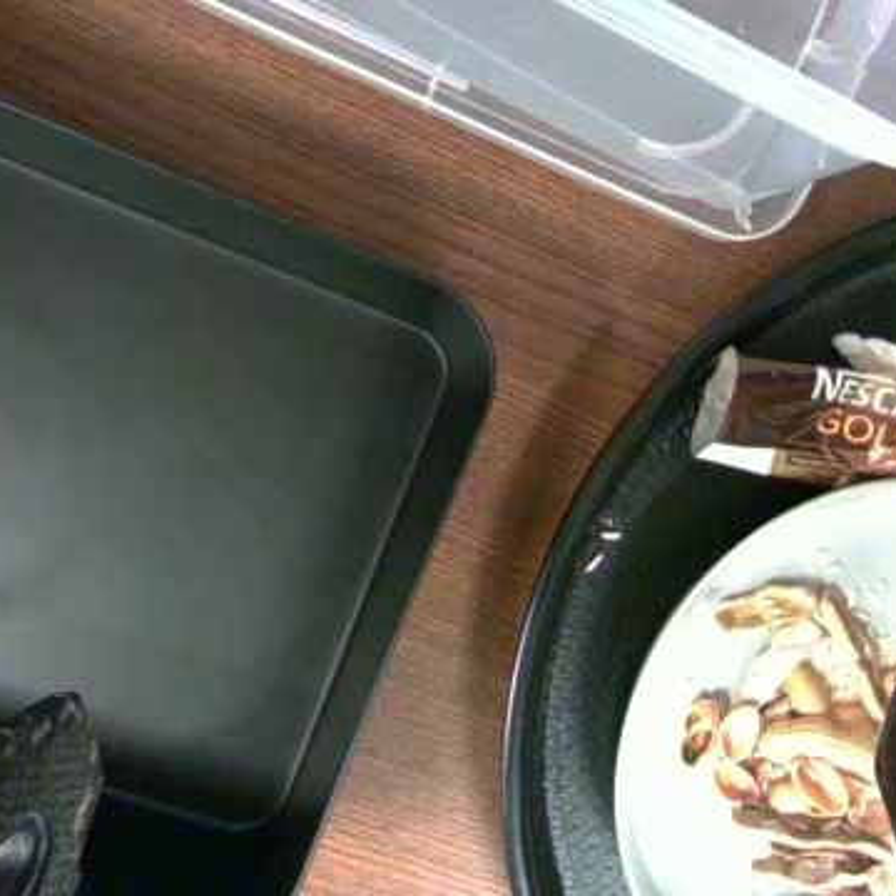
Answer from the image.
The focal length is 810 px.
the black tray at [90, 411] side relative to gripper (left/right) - left
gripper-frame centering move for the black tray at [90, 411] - 12 centimetres to the left and 2 centimetres down
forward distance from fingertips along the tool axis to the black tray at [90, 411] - 15 centimetres
